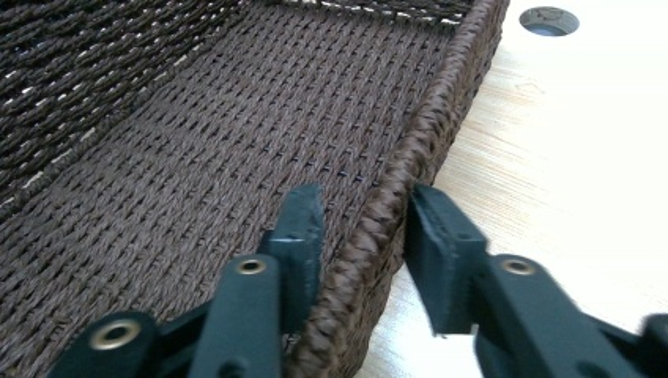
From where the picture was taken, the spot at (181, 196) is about 23.1 cm away.
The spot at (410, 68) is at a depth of 27.3 cm.
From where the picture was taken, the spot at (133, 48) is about 26.9 cm away.
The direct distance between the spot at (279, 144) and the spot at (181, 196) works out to 7.5 cm.
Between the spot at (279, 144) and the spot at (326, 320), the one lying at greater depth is the spot at (279, 144).
